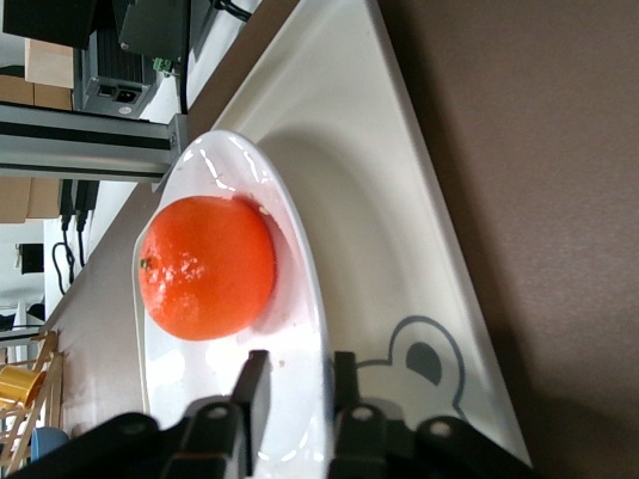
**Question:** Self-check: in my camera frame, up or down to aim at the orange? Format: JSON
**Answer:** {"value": "up"}

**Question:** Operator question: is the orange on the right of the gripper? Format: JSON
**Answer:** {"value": false}

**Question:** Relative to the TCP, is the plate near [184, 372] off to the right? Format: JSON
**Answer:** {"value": false}

